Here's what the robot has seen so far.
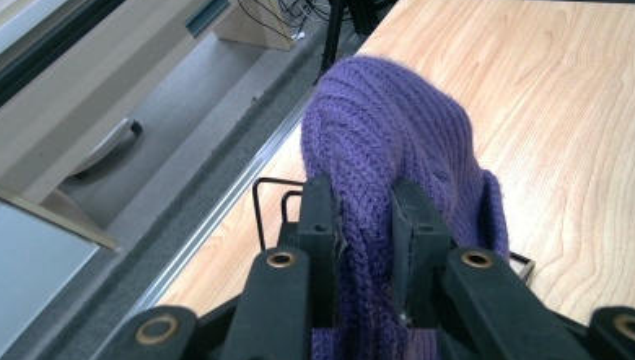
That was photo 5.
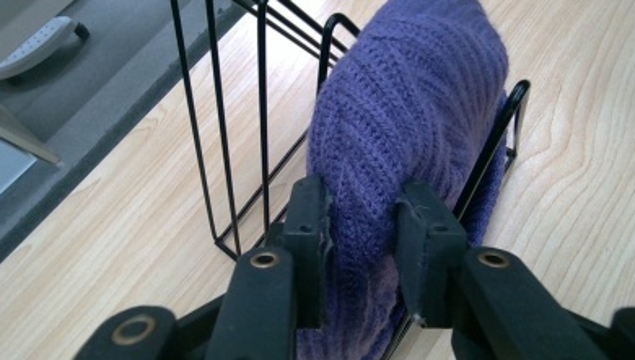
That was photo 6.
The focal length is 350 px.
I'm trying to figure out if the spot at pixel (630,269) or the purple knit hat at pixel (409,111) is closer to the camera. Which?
purple knit hat at pixel (409,111)
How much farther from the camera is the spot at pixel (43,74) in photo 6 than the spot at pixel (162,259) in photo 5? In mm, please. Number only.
232
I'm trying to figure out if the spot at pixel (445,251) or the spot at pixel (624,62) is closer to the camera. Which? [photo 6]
spot at pixel (445,251)
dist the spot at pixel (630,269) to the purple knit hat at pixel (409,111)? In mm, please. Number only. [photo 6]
224
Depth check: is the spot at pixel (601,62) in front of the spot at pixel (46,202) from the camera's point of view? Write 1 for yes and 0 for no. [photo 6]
1
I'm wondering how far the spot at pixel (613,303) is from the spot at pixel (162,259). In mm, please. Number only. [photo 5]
1274
